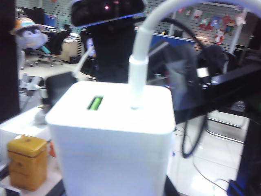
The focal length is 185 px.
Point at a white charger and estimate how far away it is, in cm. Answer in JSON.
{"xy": [112, 138], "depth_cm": 6.3}
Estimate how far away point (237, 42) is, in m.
4.047
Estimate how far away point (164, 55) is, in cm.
19.5
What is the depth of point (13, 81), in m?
0.465
